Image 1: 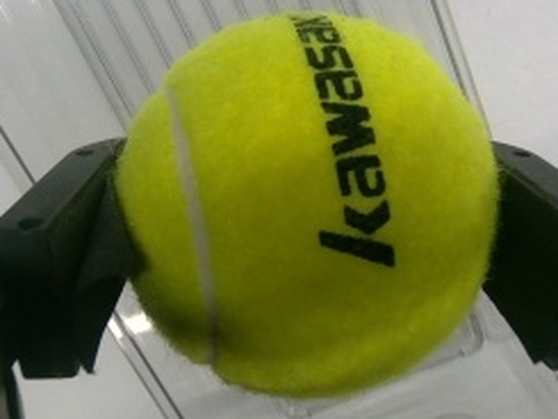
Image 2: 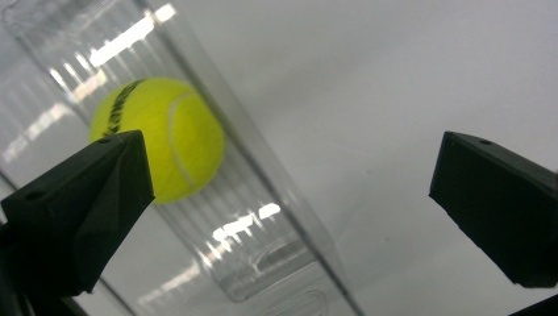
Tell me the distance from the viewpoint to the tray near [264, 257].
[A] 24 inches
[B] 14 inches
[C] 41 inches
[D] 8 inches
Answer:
D
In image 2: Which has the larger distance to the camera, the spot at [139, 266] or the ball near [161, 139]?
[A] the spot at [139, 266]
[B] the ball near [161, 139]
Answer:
A
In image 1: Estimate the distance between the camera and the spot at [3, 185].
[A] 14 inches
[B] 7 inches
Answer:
B
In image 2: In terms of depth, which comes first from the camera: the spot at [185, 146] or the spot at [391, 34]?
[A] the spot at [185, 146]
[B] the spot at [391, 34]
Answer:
A
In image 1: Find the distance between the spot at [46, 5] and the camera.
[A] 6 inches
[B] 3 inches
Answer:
A
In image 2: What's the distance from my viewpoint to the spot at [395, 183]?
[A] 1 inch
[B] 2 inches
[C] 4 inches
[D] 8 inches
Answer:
D
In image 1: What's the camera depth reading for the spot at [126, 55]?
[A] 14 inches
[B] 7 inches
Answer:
B
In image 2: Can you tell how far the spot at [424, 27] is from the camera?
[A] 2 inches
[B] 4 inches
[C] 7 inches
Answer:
C
